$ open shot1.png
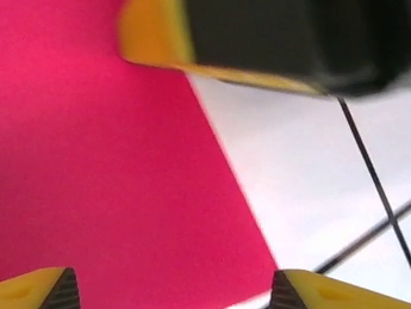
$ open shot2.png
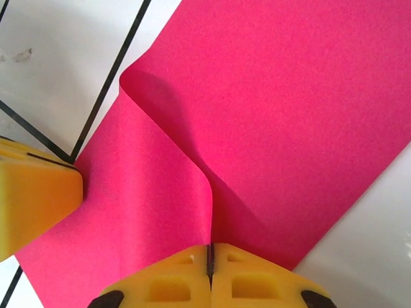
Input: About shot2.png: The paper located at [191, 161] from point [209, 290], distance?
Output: Approx. 4.9 cm.
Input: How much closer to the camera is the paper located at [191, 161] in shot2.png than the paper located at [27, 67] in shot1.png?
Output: 5.2 cm.
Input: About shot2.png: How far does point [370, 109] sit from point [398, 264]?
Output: Approx. 4.3 cm.
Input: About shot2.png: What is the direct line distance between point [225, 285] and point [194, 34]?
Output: Approx. 8.9 cm.
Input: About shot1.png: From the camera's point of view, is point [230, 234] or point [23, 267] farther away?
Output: Point [230, 234].
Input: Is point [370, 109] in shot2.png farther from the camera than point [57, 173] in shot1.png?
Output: No.
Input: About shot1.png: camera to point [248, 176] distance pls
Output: Approx. 19.2 cm.
